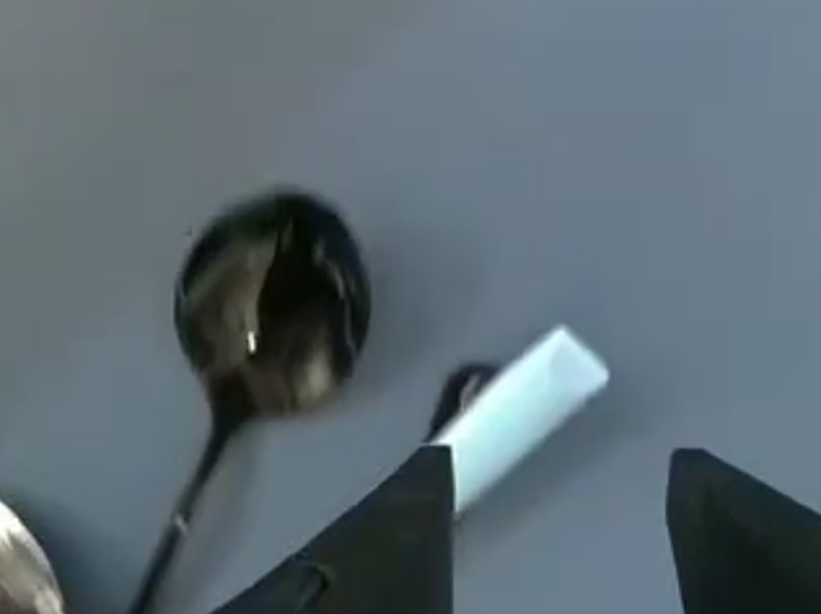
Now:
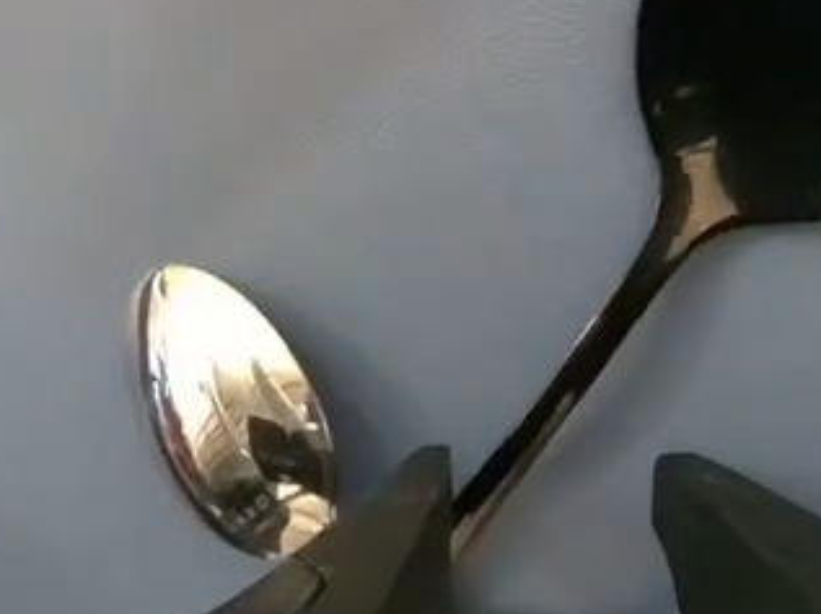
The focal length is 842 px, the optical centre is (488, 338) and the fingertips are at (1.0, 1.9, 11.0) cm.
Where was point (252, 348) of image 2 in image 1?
[5, 523]
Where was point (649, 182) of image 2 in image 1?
[207, 404]
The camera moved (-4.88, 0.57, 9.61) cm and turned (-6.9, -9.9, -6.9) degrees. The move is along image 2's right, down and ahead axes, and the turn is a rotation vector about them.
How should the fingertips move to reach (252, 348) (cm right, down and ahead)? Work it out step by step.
Match in image 1: (5, 523)
Lens distortion: too large to triangulate
Depth ≈ 11.7 cm
Right of the camera = (x - centre x) · depth / focal length = (252 - 488) · 11.7 / 842 = -3.3 cm
Down from the camera = (y - centre y) · depth / focal length = (348 - 338) · 11.7 / 842 = 0.1 cm
From the fingertips = (right, down, depth) - fingertips = (-3.3, 0.1, 11.7) - (1.0, 1.9, 11.0) = (-4.3, -1.8, 0.7) cm
If I closed now, would that point be between the fingertips? maybe
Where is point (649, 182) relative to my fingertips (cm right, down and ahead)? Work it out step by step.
Match in image 1: (207, 404)
Lens distortion: small
Corrected for the turn = (207, 404) rotated by (6.9, 9.9, 6.9) degrees = (362, 278)
Disparity in x = 362 - 649 = -287 px
Pixels from centre = 362 - 488 = -126 px
Depth = (focal length · move right - pixels from centre · move ahead) / disparity = (842 · (-4.88) - (-126) · 9.61) / (-287) = (-4108.96 - (-1210.86)) / (-287) = -2898.1 / (-287) = 10.1 cm
Right of the camera = (x - centre x) · depth / focal length = (649 - 488) · 10.1 / 842 = 1.9 cm
Down from the camera = (y - centre y) · depth / focal length = (182 - 338) · 10.1 / 842 = -1.9 cm
From the fingertips = (right, down, depth) - fingertips = (1.9, -1.9, 10.1) - (1.0, 1.9, 11.0) = (0.9, -3.8, -0.9) cm
If I closed now, would that point be between the fingertips? no
